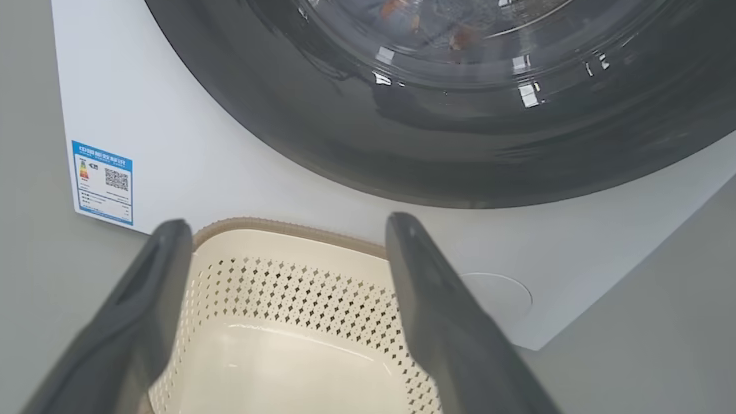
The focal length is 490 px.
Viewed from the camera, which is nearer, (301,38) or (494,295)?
(301,38)

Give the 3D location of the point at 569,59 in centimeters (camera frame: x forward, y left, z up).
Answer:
(35.1, -14.1, 10.4)

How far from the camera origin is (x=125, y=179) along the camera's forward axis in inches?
17.98

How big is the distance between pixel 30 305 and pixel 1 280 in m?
0.042

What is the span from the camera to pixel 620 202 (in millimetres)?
434

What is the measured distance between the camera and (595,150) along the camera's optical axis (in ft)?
1.147

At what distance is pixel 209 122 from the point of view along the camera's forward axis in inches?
15.72

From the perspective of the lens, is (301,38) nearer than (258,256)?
Yes

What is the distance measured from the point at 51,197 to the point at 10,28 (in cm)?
30.4

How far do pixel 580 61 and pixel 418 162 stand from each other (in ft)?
0.428

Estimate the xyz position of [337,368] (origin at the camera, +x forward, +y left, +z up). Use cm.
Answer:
(52.3, 3.2, -16.3)

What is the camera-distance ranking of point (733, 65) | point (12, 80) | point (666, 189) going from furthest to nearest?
point (12, 80) > point (666, 189) > point (733, 65)

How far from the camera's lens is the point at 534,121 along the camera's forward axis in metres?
0.357

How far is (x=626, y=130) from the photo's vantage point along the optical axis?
0.341m

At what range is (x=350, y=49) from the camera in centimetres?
35.6

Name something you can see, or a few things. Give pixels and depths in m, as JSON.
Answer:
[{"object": "washing machine door", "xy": [223, 44], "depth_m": 0.322}]

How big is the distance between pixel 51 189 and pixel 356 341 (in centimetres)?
38.3

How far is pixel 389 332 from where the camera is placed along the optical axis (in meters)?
0.533
